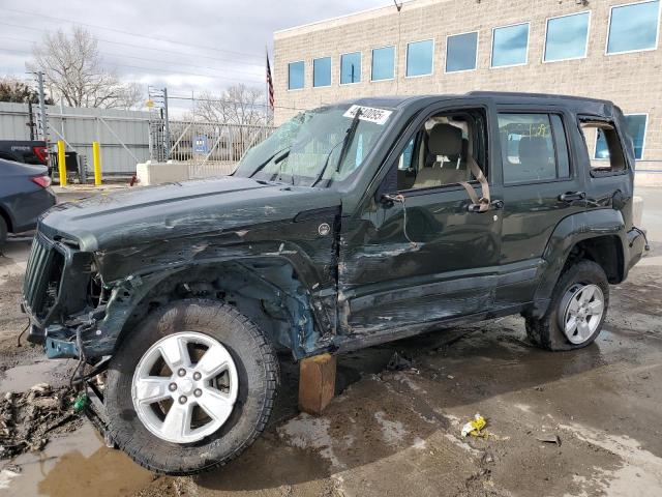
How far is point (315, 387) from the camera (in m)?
3.322
